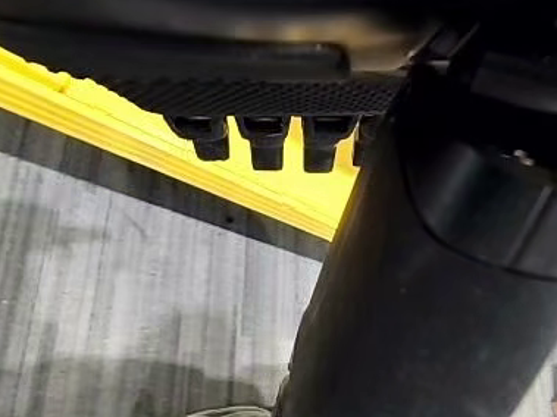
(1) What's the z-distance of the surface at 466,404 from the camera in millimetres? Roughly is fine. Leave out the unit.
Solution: 67
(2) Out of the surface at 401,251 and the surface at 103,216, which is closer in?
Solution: surface at 401,251
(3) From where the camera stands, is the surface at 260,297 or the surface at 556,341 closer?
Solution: surface at 556,341
